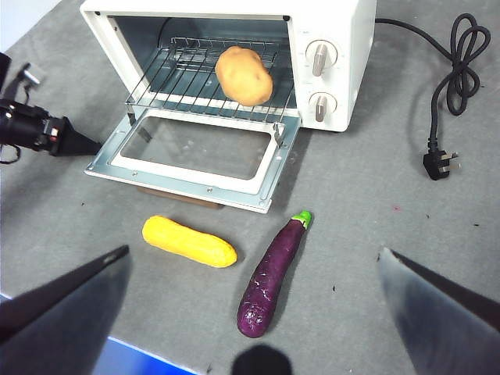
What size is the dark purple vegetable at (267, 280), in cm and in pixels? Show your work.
Real size ~ 14.7 cm
Endpoints: (246, 335), (292, 217)
Size in pixels = sqrt((292 - 246)**2 + (335 - 217)**2) = 127 px
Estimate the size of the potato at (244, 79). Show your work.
Real size ~ 8.2 cm
Endpoints: (227, 49), (258, 104)
Size in pixels = sqrt((258 - 227)**2 + (104 - 49)**2) = 63 px
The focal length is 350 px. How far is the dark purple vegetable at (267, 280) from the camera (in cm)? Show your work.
Depth = focal length * real size / size in pixels = 350 * 14.7 / 127 = 40.5 cm
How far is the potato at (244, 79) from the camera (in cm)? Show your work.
Depth = focal length * real size / size in pixels = 350 * 8.2 / 63 = 45.6 cm
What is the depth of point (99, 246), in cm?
48.9
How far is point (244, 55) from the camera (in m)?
0.453
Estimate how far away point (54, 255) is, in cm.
49.1
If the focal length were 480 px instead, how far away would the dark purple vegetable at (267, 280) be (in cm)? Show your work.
Depth = focal length * real size / size in pixels = 480 * 14.7 / 127 = 55.6 cm
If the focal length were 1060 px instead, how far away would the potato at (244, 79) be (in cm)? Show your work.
Depth = focal length * real size / size in pixels = 1060 * 8.2 / 63 = 138.0 cm
